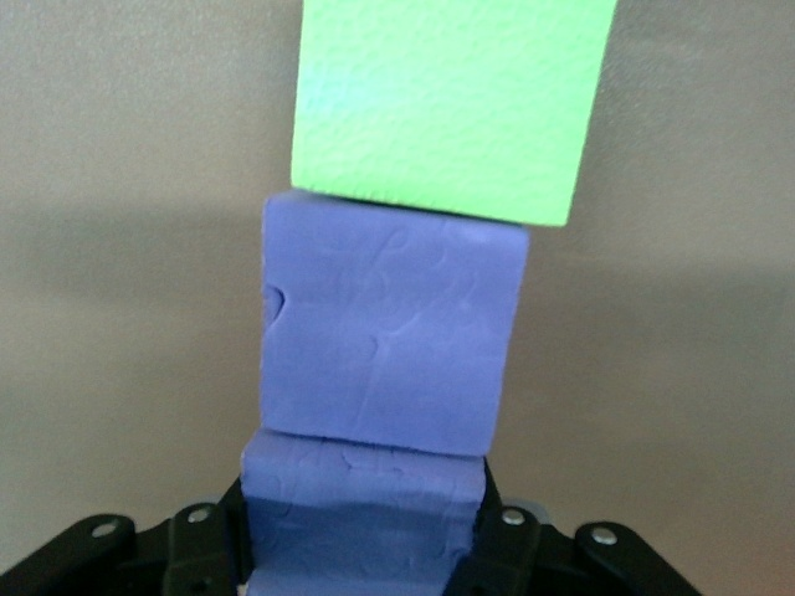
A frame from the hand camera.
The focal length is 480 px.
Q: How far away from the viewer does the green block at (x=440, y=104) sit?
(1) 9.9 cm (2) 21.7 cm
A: (1) 9.9 cm
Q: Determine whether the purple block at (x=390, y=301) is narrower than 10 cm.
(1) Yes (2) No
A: (1) Yes
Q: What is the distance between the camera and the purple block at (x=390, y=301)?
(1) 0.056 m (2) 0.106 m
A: (2) 0.106 m
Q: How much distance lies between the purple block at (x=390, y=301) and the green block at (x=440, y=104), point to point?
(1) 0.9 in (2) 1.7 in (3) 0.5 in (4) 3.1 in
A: (2) 1.7 in
